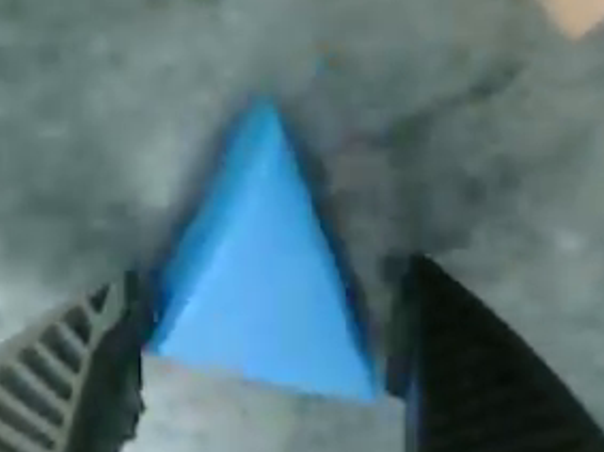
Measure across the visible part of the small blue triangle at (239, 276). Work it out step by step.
True span ≈ 2.1 cm
Opposite edges: (163, 301), (329, 247)
Span in the image = √((329 − 163)² + (301 − 247)²) = 175 px
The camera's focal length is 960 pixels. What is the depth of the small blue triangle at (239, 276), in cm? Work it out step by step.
Depth = focal length × true span ÷ span in the image = 960 × 2.1 ÷ 175 = 11.5 cm
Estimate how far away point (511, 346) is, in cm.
10.7
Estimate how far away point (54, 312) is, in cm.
11.1
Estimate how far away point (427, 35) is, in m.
0.103
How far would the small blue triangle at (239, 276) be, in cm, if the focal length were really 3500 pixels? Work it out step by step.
Depth = focal length × true span ÷ span in the image = 3500 × 2.1 ÷ 175 = 42.0 cm
